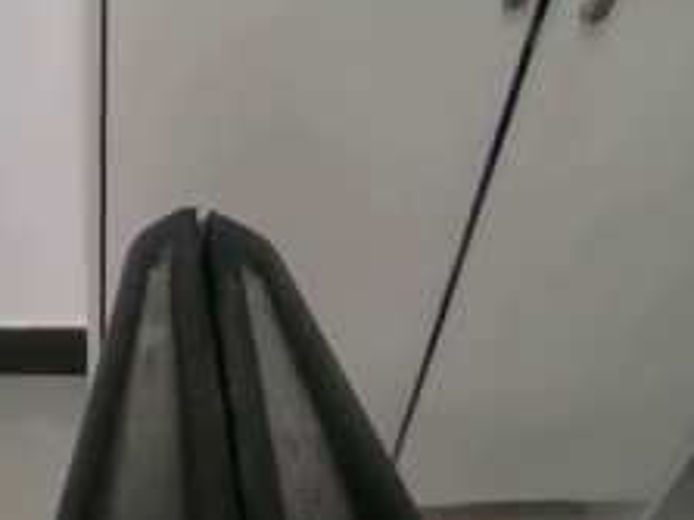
Which sits closer to the camera, pixel <564, 474> or pixel <287, 26>, in this frame?
Answer:
pixel <287, 26>
Distance of pixel <26, 182> from the lens, in inches? Number only.
Answer:
36.5
Pixel <135, 60> — depth, in inches? Number only.
Answer:
21.6
camera to pixel <549, 453> distance pls
(in inches) Number only.
Answer:
35.0
